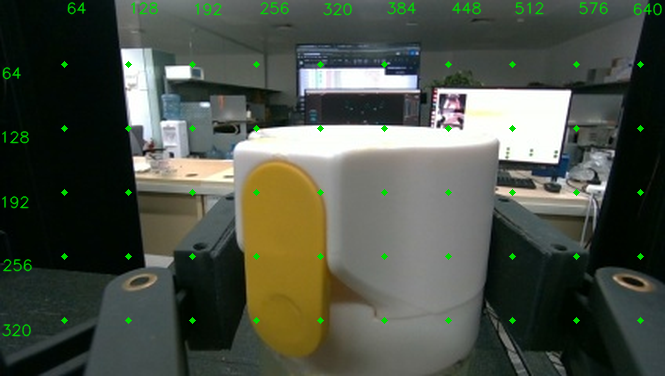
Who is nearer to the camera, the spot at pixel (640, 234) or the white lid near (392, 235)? The white lid near (392, 235).
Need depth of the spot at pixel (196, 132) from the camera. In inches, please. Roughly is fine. Approx. 179 inches.
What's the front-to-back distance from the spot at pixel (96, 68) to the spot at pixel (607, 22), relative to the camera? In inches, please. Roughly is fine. Approx. 138 inches.
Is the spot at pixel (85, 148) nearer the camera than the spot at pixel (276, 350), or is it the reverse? The spot at pixel (276, 350).
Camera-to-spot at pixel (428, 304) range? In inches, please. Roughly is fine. Approx. 3 inches.
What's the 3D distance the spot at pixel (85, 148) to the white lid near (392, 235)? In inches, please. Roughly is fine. Approx. 56 inches.
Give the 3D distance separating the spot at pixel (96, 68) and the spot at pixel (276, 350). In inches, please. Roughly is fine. Approx. 57 inches.
